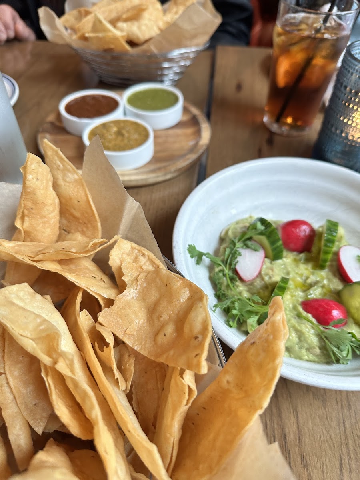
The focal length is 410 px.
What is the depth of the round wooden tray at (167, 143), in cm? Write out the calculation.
Edges: (38, 148), (210, 135)
Real size ≈ 19.9 cm
Apparent size = √((210 - 38)² + (148 - 135)²) = 172 px
Depth = focal length · real size / apparent size = 410 · 19.9 / 172 = 47.4 cm
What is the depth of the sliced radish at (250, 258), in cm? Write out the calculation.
Edges: (255, 242), (244, 281)
Real size ≈ 3.4 cm
Apparent size = √((255 - 244)² + (281 - 242)²) = 41 px
Depth = focal length · real size / apparent size = 410 · 3.4 / 41 = 34.0 cm
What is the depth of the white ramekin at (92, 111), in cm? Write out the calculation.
Edges: (62, 124), (119, 96)
Real size ≈ 7.4 cm
Apparent size = √((119 - 62)² + (124 - 96)²) = 64 px
Depth = focal length · real size / apparent size = 410 · 7.4 / 64 = 47.4 cm
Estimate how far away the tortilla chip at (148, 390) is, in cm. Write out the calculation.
Edges: (153, 360), (149, 440)
Real size ≈ 4.6 cm
Apparent size = √((153 - 149)² + (440 - 360)²) = 80 px
Depth = focal length · real size / apparent size = 410 · 4.6 / 80 = 23.6 cm
